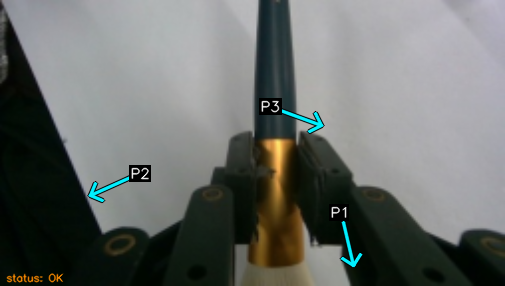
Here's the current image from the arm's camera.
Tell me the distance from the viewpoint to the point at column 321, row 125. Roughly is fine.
About 0.17 meters.
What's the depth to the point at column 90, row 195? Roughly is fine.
About 0.18 meters.
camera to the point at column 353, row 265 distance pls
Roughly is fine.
About 0.07 meters.
